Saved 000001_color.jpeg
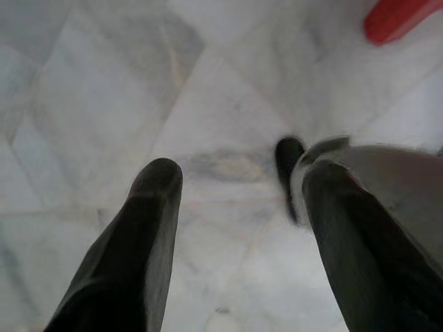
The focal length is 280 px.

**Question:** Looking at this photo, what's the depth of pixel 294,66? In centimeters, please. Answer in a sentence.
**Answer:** In this image, the depth of pixel 294,66 is roughly 59.8 centimetres.

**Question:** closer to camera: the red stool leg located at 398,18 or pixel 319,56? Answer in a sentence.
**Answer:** Comparing the red stool leg located at 398,18 and pixel 319,56, the smaller distance from the camera belongs to the red stool leg located at 398,18.

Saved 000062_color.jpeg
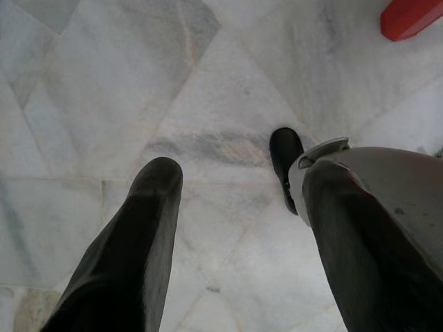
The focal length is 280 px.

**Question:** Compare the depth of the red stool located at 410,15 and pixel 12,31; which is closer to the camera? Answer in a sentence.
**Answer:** For the red stool located at 410,15 versus pixel 12,31, closer to the camera is the red stool located at 410,15.

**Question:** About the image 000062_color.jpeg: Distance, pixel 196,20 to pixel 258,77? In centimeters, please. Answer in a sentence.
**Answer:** Measured in 3D, the distance from pixel 196,20 to pixel 258,77 is 18.9 centimetres.

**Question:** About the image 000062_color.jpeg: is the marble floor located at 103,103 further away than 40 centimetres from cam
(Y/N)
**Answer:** Y.

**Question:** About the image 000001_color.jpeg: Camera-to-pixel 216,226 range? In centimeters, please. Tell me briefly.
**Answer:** Pixel 216,226 appears at a camera distance of 65.2 centimetres.

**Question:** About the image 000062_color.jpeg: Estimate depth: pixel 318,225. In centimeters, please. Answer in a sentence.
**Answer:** Relative to the camera, pixel 318,225 sits at a depth of 8.9 centimetres.

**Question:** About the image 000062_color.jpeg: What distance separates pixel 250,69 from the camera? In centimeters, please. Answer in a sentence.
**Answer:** From the look of it, pixel 250,69 is 61.9 centimetres from the camera.

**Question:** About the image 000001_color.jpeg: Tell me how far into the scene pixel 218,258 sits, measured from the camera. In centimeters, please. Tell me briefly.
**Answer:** The camera depth at pixel 218,258 is 66.0 centimetres.

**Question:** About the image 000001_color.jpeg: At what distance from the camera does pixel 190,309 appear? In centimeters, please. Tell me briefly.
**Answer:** Pixel 190,309 appears at a camera distance of 68.4 centimetres.

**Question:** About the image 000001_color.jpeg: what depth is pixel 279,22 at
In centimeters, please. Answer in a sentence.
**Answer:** From the look of it, pixel 279,22 is 59.3 centimetres from the camera.

